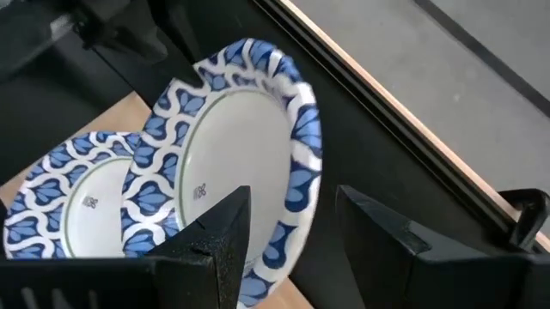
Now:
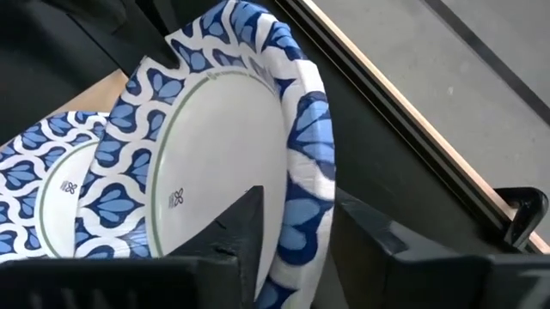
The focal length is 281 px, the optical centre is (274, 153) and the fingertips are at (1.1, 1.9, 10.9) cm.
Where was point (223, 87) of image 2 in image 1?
[238, 101]
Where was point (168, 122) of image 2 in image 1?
[192, 131]
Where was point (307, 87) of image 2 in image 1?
[303, 100]
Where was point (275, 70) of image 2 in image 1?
[282, 89]
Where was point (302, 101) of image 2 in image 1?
[300, 110]
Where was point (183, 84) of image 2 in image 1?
[205, 100]
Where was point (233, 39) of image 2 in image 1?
[250, 67]
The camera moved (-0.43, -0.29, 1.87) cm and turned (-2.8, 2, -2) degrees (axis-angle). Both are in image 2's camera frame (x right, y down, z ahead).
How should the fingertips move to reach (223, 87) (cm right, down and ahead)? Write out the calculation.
Same point in image 1: (238, 101)
Lens distortion: small
With the camera's turn undone = (238, 101) rotated by (2.8, -2, 2) degrees = (230, 85)
Disparity in x = 230 - 223 = 7 px, too small to triangulate
Estimated depth ~ 16.1 cm
Right of the camera = (x - centre x) * depth / focal length = (223 - 274) * 16.1 / 281 = -2.9 cm
Down from the camera = (y - centre y) * depth / focal length = (87 - 153) * 16.1 / 281 = -3.8 cm
From the fingertips = (right, down, depth) - fingertips = (-2.9, -3.8, 16.1) - (1.1, 1.9, 10.9) = (-4.0, -5.7, 5.2) cm
Between the fingers? no
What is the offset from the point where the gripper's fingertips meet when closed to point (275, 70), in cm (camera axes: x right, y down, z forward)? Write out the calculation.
Same point in image 1: (282, 89)
Lens distortion: small
With the camera's turn undone = (282, 89) rotated by (2.8, -2, 2) degrees = (275, 75)
Disparity in y = 75 - 70 = 5 px, too small to triangulate
Estimated depth ~ 10.4 cm
Right of the camera = (x - centre x) * depth / focal length = (275 - 274) * 10.4 / 281 = 0.0 cm
Down from the camera = (y - centre y) * depth / focal length = (70 - 153) * 10.4 / 281 = -3.1 cm
From the fingertips = (right, down, depth) - fingertips = (0.0, -3.1, 10.4) - (1.1, 1.9, 10.9) = (-1.1, -5.0, -0.5) cm
Between the fingers? no
